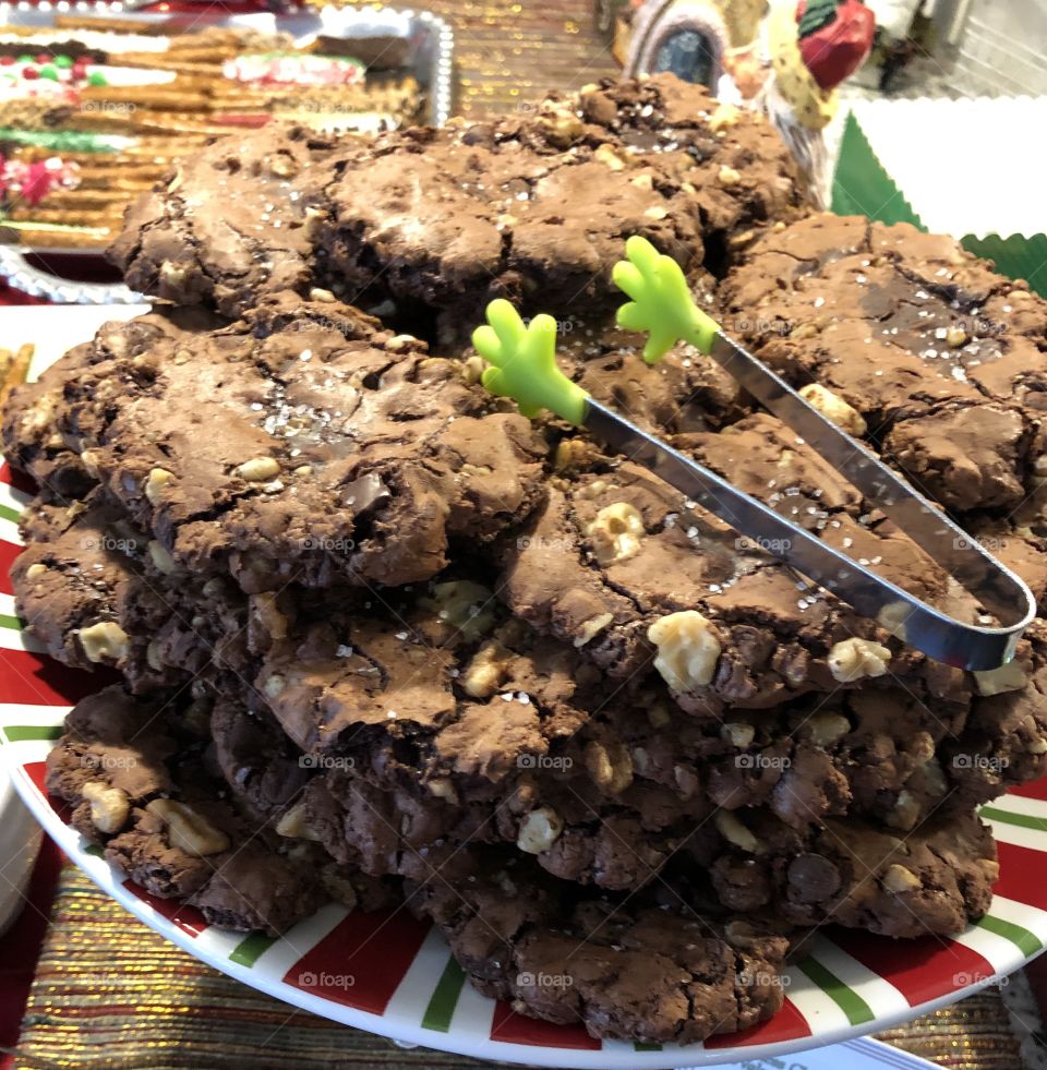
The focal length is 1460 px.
### depth of the green tongs at [738, 507]
Report lengths in centimeters.
24.8

### The green tongs at [738, 507] — real length in centimeters?
10.9

### Tell me the actual length of the chocolate cookie at [552, 200]. Report lengths in centimeters.
9.3

### How far is the green tongs at [738, 507] away from the chocolate cookie at [552, 200] in centimeters?
7.9

### Camera distance of the chocolate cookie at [552, 200] in centimeters?
28.7

